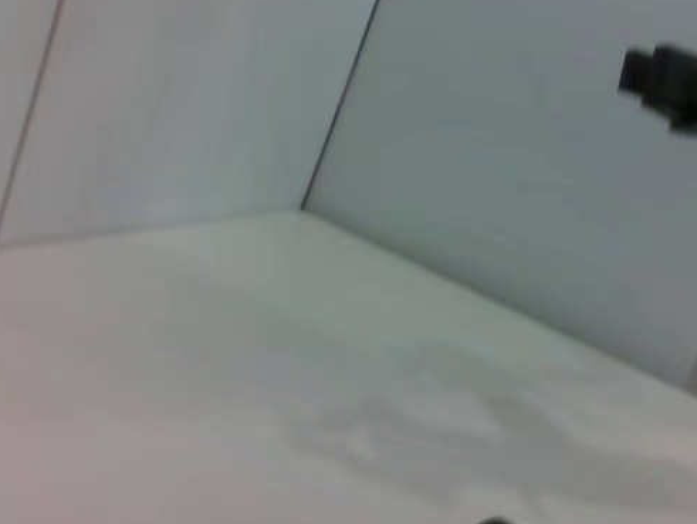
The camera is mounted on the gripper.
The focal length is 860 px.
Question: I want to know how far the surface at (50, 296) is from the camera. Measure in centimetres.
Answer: 47.5cm

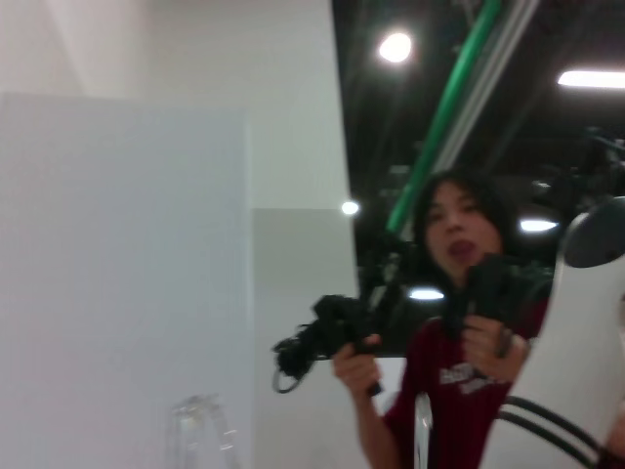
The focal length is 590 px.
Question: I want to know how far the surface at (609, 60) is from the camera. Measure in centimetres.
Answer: 422.1cm

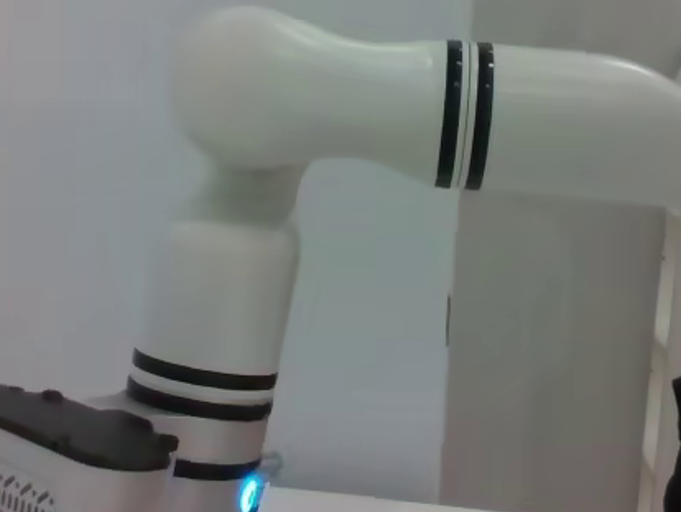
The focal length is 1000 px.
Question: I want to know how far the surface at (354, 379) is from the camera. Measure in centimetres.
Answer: 85.1cm

